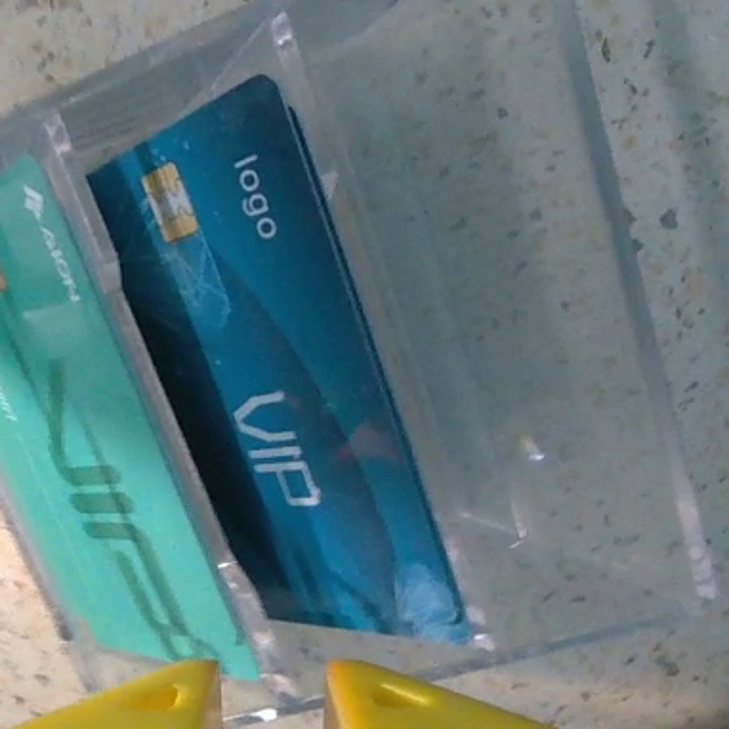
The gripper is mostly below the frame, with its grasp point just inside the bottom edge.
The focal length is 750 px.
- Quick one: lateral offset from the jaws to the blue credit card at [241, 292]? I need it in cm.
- left: 0.5 centimetres
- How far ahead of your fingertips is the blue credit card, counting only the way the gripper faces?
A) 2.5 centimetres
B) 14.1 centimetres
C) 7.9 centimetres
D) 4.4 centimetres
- D) 4.4 centimetres
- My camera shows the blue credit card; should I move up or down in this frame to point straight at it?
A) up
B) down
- A) up
